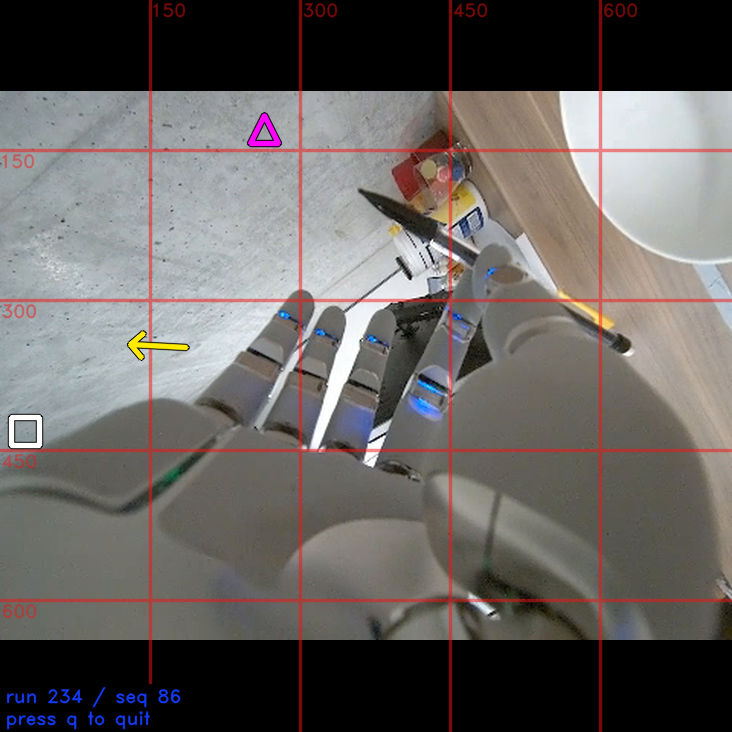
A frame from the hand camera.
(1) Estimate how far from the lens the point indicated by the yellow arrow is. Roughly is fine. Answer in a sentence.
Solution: Along the camera's viewing axis, the point indicated by the yellow arrow is 84cm out.
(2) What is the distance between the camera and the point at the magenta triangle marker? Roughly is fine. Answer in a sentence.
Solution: The estimated depth of the point at the magenta triangle marker from the camera is 51cm.
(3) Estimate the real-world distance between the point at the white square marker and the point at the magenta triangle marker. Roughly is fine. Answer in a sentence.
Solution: The real-world distance between the point at the white square marker and the point at the magenta triangle marker is approximately 92cm.
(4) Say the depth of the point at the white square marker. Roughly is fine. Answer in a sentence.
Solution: Measured from the camera, the point at the white square marker is 91cm away.
